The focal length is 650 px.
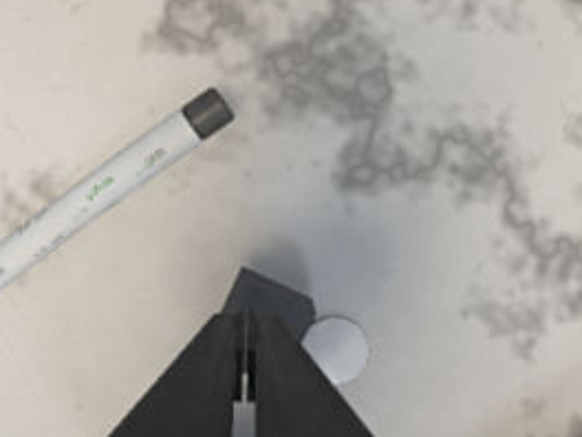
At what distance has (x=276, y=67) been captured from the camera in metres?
0.20

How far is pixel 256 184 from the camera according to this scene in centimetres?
19.7

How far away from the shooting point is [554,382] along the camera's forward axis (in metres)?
0.20

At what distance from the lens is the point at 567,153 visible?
198mm

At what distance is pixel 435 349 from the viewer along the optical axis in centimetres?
20.0

